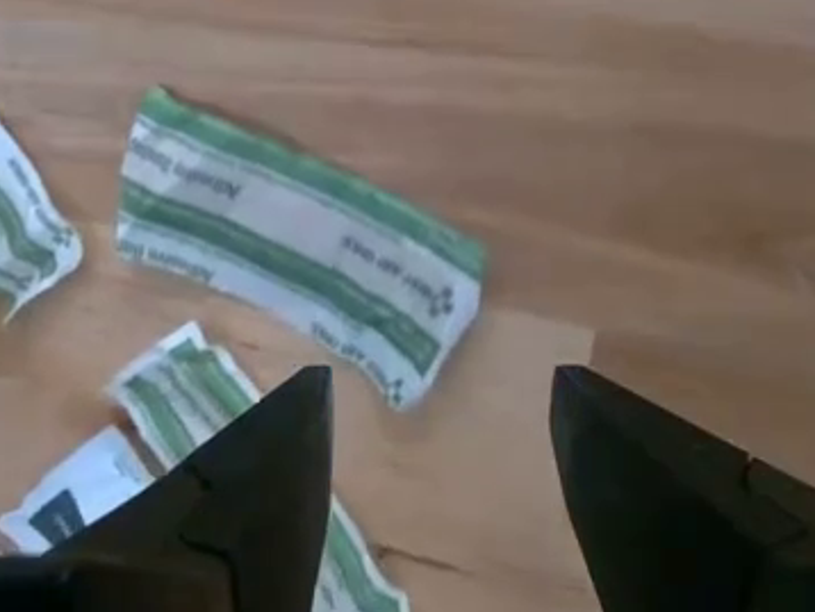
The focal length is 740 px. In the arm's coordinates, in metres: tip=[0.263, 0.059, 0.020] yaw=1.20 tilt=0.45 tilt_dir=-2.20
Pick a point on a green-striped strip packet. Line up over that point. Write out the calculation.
Green-striped strip packet: at (244, 217)
Where the gripper would land: (509, 330)
Gap right in the image ≈ -0.056 m
Gap up in the image ≈ 0.017 m
Image right, in the arm's axes = (cos(yaw), sin(yaw)) = (cos(1.20), sin(1.20)) = (0.362, 0.932)
Image up, in the arm's axes = (-sin(yaw), cos(yaw)) = (-0.932, 0.362)
Move = gap right · image right + gap up · image up = -0.056 · (0.362, 0.932) + 0.017 · (-0.932, 0.362) = (-0.036, -0.046) m
Target = tip + move = (0.263, 0.059) + (-0.036, -0.046) = (0.227, 0.013) m
Distance to move = √((-0.036)² + (-0.046)²) = 0.058 m
Already lined up (within 0.02 m)? 0.058 ≥ 0.02, so no
